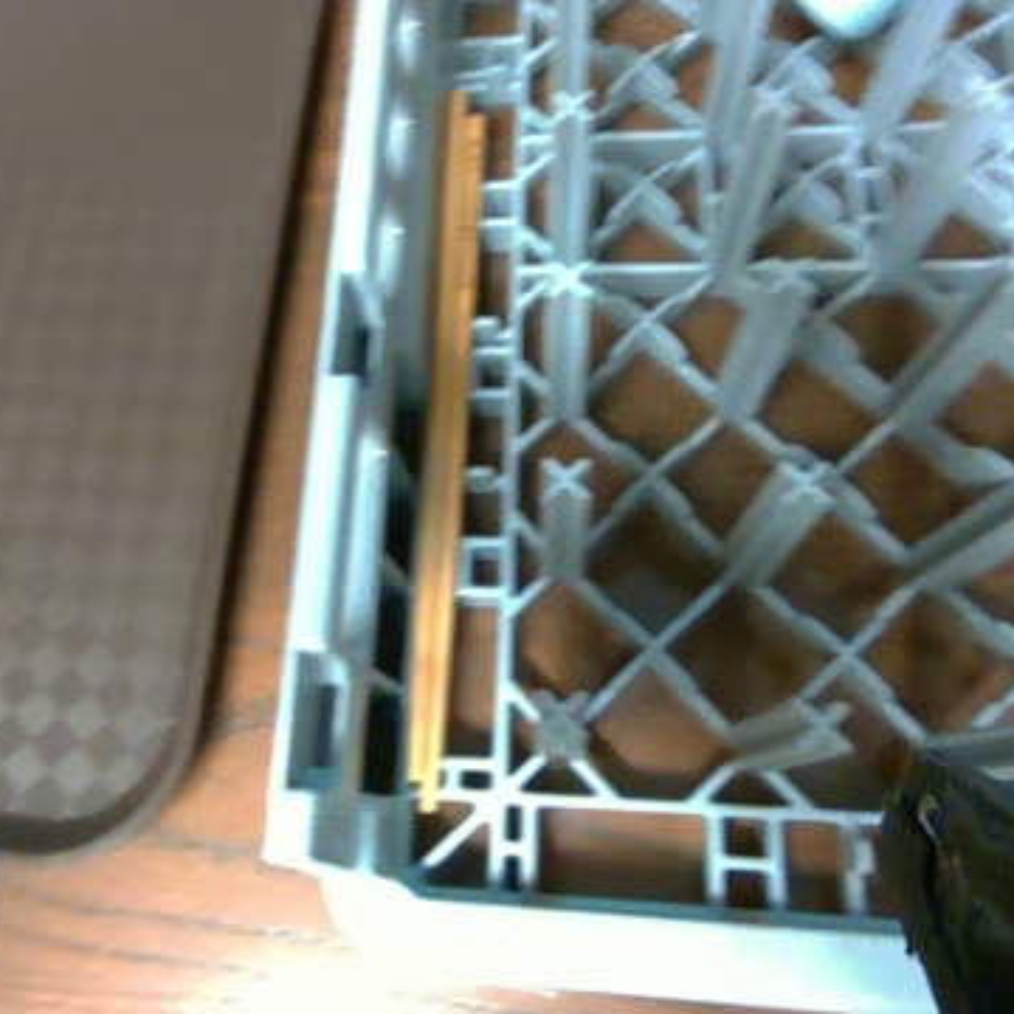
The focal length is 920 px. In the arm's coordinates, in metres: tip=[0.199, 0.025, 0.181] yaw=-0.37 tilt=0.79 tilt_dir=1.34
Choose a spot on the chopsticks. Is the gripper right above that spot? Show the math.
Chopsticks: at (443, 449)
Where the gripper would land: (507, 839)
Gap right in the image ≈ -0.018 m
Gap up in the image ≈ 0.118 m
Image right, in the arm's axes = (cos(yaw), sin(yaw)) = (cos(-0.37), sin(-0.37)) = (0.932, -0.362)
Image up, in the arm's axes = (-sin(yaw), cos(yaw)) = (0.362, 0.932)
Move = gap right × image right + gap up × image up = -0.018 × (0.932, -0.362) + 0.118 × (0.362, 0.932) = (0.026, 0.116) m
New position = tip + move = (0.199, 0.025) + (0.026, 0.116) = (0.225, 0.141) m
Length of the move = √(0.026² + 0.116²) = 0.119 m
Lined up (within 0.02 m)? 0.119 ≥ 0.02, so no
